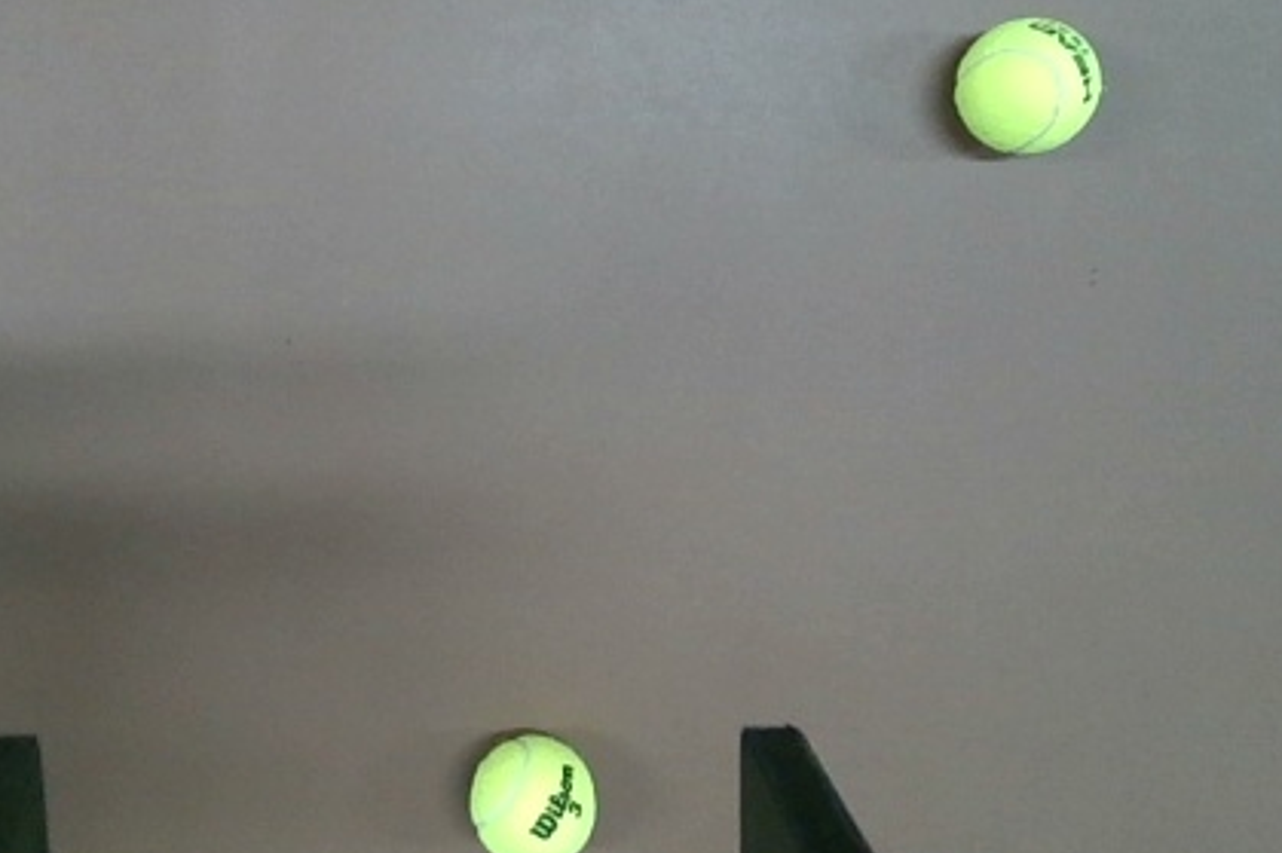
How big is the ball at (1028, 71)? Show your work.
Actual size: about 6.5 cm
Opposite edges: (1028, 19), (1028, 154)
Size in the image = 154 - 19 = 135 px
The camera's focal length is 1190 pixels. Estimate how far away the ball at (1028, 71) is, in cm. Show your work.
Distance from the camera = focal length * actual size / size in the image = 1190 * 6.5 / 135 = 57.3 cm
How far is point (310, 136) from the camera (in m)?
0.628
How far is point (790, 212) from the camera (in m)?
0.631
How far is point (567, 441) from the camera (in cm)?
64.8
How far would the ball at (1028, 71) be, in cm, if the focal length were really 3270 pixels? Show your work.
Distance from the camera = focal length * actual size / size in the image = 3270 * 6.5 / 135 = 157.4 cm
